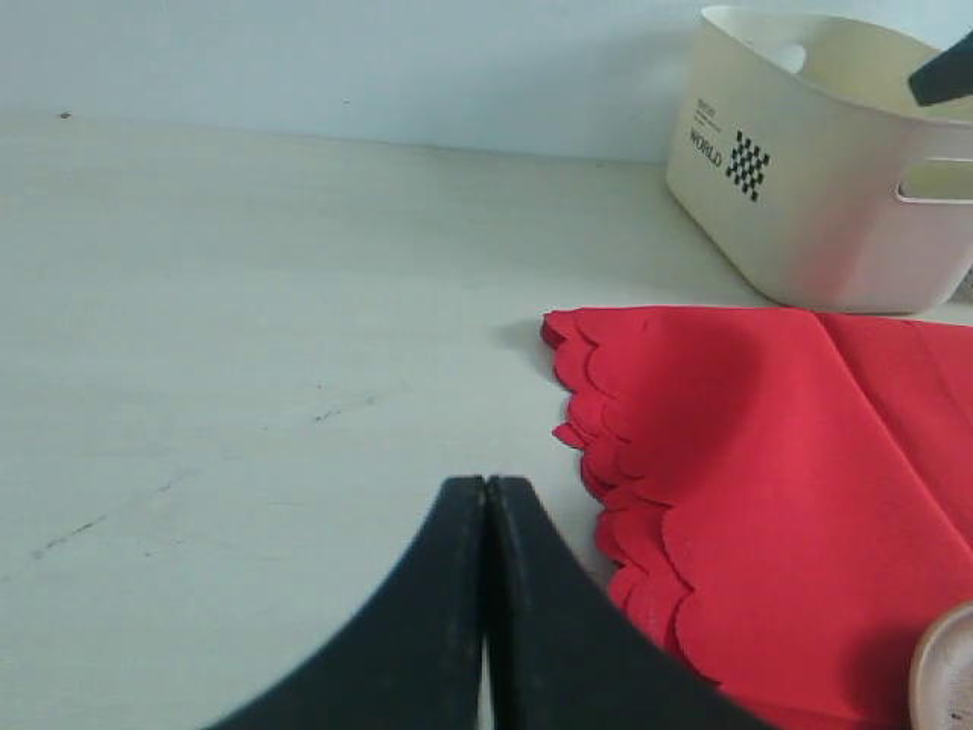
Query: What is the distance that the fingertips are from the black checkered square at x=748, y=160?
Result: 44.3 cm
